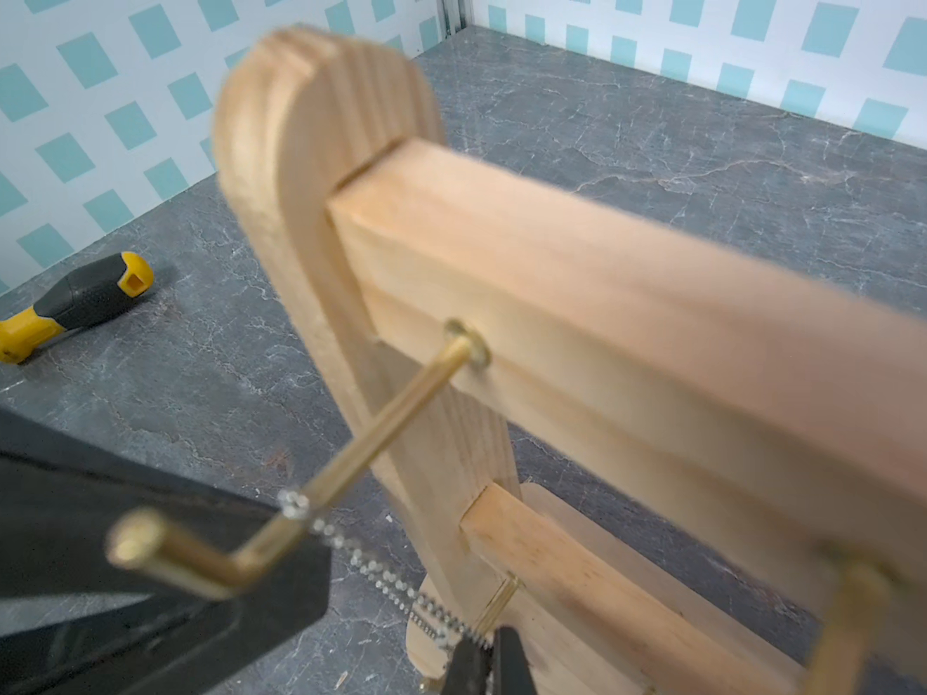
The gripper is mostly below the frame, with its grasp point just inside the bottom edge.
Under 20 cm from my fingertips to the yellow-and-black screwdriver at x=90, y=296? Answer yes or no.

no

